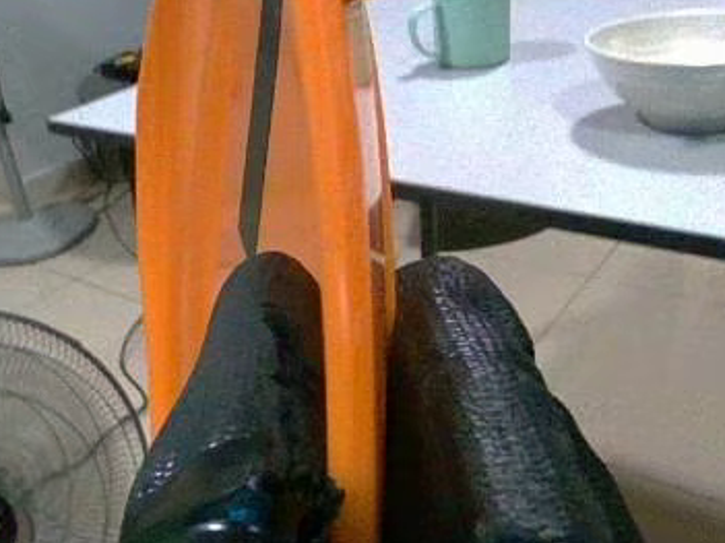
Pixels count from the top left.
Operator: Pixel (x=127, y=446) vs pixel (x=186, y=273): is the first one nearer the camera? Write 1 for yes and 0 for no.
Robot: 0
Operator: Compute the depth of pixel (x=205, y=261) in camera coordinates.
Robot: 182mm
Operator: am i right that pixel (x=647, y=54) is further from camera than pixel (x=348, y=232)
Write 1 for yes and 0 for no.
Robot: 1
